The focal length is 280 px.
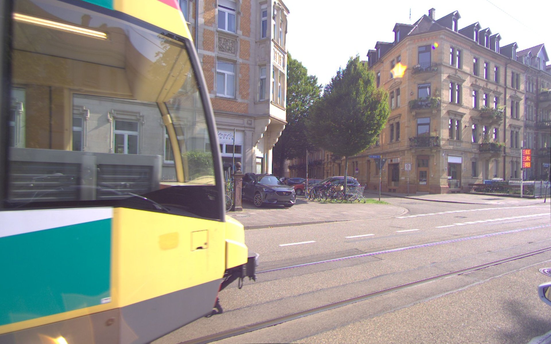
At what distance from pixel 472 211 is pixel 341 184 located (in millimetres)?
7121

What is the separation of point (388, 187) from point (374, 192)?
1.93 meters

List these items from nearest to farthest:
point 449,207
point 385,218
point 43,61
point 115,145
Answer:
1. point 43,61
2. point 115,145
3. point 385,218
4. point 449,207

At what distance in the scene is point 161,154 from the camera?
4.14 m

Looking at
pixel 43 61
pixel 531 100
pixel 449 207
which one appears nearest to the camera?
pixel 43 61

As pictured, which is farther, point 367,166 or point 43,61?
point 367,166

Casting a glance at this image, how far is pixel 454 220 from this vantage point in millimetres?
10898

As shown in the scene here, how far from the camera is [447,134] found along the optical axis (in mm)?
29327

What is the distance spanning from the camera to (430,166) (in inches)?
1113

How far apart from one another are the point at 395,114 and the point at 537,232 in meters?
23.9

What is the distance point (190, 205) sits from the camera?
2.38 meters

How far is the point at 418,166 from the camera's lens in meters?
28.9

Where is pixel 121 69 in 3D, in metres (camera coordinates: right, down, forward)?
(-1.04, -0.67, 1.89)

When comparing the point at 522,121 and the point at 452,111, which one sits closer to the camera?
the point at 452,111

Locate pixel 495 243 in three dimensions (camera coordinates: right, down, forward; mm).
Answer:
(5330, 1624, 6915)

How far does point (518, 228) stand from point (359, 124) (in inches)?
356

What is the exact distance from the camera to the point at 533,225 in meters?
9.82

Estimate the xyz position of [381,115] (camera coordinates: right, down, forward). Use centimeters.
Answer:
(634, -347, 1729)

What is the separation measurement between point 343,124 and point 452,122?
785 inches

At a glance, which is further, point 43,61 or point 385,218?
point 385,218

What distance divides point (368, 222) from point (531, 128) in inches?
1705

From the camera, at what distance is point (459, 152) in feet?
98.2

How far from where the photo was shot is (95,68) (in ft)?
5.79
